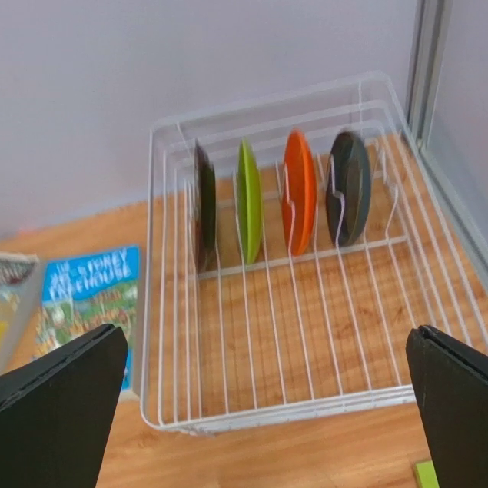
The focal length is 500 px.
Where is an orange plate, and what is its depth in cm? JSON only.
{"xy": [299, 192], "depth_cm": 54.1}
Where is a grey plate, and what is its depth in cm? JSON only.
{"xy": [349, 173], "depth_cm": 55.8}
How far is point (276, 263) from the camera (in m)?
0.63
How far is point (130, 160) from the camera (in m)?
0.67
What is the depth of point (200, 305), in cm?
61.8
